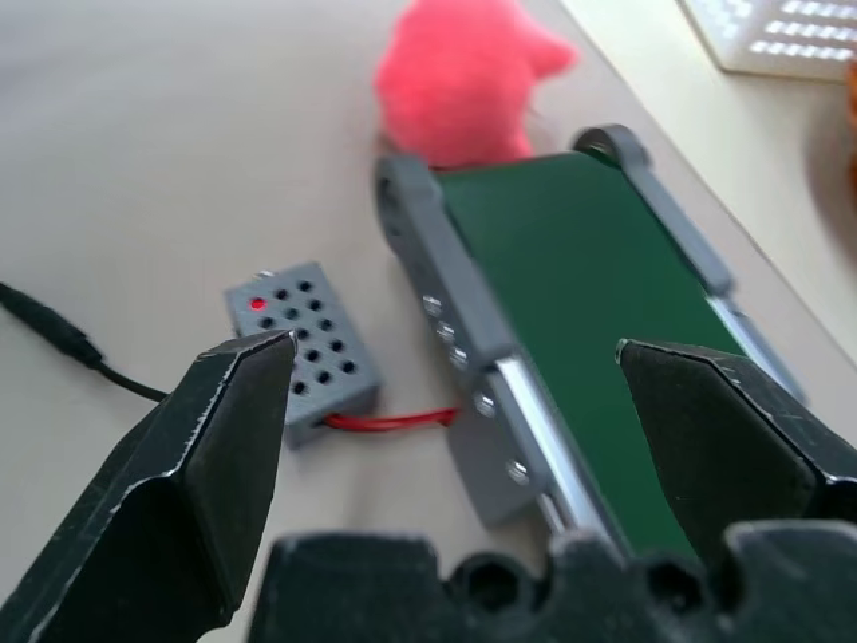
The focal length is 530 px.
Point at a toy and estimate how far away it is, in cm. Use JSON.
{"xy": [462, 66], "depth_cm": 26.7}
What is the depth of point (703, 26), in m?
0.391
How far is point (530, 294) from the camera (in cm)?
18.1
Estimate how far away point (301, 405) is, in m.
0.185
